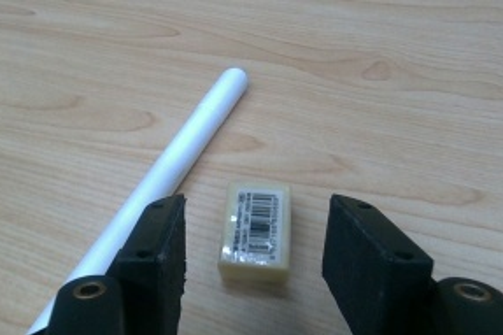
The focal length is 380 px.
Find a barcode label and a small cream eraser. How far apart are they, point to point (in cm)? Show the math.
Barcode label: pixel (258, 202), depth ~ 13.0 cm
Small cream eraser: pixel (256, 230), depth ~ 12.5 cm
Gap in the image plane ~ 0.9 cm
Depth gap = 13.0 - 12.5 = 0.5 cm
Total distance = sqrt(gap in the image plane**2 + depth gap**2) = sqrt(0.9**2 + 0.5**2) = 1.0 cm
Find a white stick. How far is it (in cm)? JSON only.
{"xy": [160, 181], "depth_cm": 14.2}
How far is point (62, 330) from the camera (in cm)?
5.9
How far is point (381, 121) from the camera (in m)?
0.16
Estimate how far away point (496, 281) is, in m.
0.12
